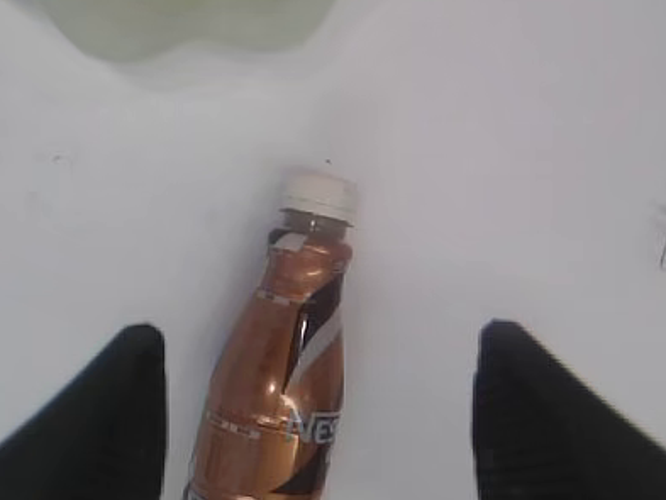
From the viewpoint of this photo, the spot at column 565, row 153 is forty-one centimetres away.
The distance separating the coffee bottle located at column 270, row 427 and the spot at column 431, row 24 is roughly twenty centimetres.
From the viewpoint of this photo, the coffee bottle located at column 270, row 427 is thirty-four centimetres away.
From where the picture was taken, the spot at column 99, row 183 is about thirty-eight centimetres away.
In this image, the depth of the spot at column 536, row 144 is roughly forty centimetres.
